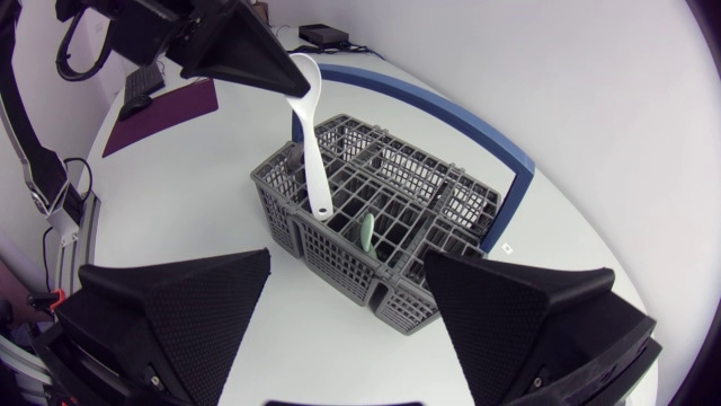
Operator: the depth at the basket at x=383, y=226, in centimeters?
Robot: 21.8
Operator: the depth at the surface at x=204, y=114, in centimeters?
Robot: 52.4
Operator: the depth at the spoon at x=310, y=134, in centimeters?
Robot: 17.2
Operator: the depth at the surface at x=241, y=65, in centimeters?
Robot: 12.8
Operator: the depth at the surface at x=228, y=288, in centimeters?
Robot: 6.9
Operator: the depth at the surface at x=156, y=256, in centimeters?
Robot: 28.1
